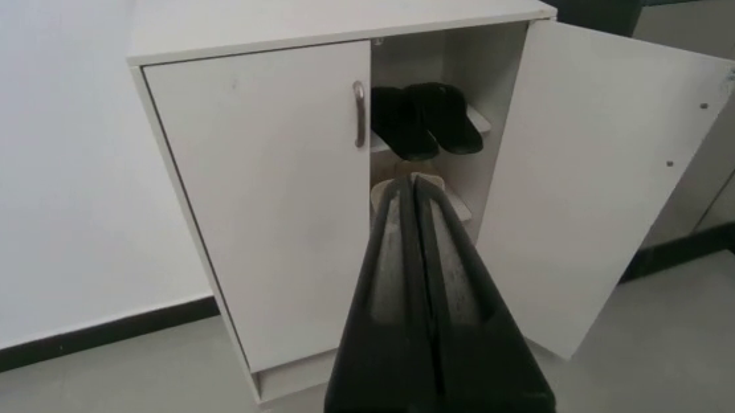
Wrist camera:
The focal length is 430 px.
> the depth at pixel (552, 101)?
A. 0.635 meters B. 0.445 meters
A.
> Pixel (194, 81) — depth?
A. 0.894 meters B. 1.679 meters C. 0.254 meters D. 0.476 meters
D.
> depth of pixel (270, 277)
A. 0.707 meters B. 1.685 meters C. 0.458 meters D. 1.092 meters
A.
